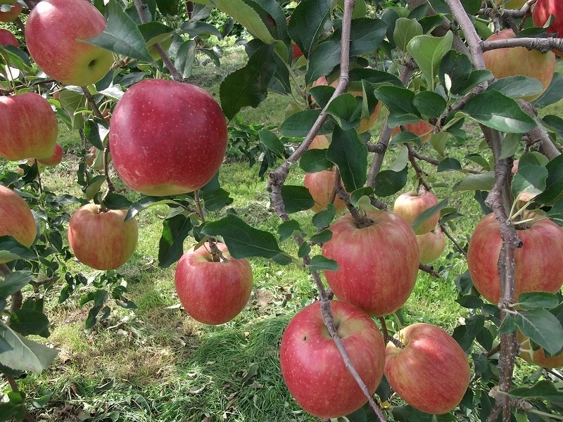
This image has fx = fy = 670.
Length of the straight line joining the spot at (98, 65) and the ripe red apple near (167, 137) in centimetres?
Answer: 12.7 centimeters.
In this picture, how far from the camera is the ripe red apple near (167, 137) in centimetres?
Answer: 52.0 centimeters.
In three-dimensional space, how far apart are the spot at (60, 30) and the spot at (175, 146) in centimetres?
Answer: 15.0 centimeters.
